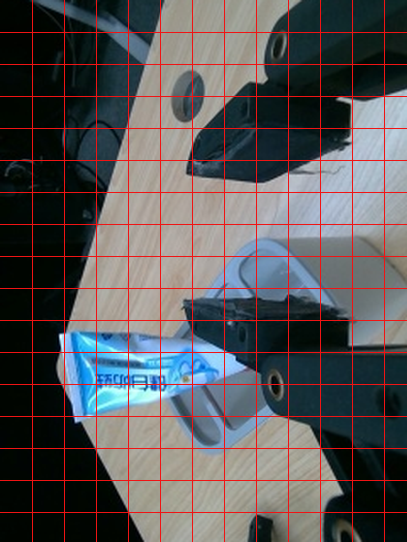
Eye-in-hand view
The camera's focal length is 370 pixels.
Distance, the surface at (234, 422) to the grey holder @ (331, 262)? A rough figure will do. Approx. 12 cm.
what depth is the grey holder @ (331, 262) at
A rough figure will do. Approx. 20 cm.
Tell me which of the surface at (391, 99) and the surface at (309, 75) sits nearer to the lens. The surface at (309, 75).
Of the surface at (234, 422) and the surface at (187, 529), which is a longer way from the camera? The surface at (187, 529).
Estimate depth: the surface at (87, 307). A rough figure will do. Approx. 57 cm.
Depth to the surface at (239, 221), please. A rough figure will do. Approx. 34 cm.
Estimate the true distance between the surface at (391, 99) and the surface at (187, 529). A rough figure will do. Approx. 50 cm.
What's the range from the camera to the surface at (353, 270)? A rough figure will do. Approx. 21 cm.
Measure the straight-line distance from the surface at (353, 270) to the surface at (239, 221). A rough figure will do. Approx. 15 cm.
